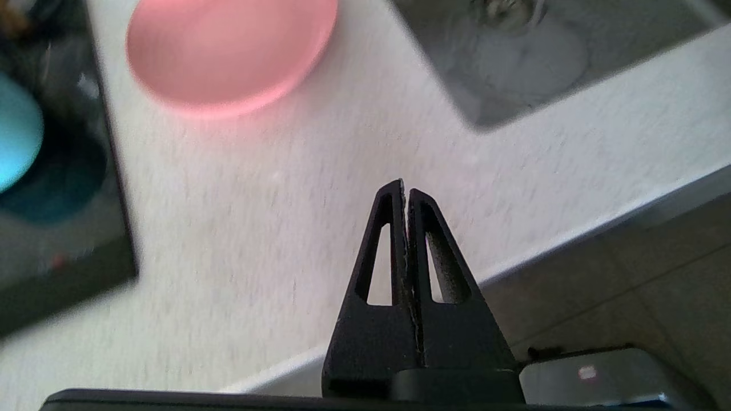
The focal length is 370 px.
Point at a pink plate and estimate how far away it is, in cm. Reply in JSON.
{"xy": [231, 54], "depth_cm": 35.0}
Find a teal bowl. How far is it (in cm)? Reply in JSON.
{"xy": [17, 133], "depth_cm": 30.3}
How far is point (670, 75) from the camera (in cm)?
29.5
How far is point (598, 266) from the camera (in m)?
1.16
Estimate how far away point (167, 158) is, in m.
0.32
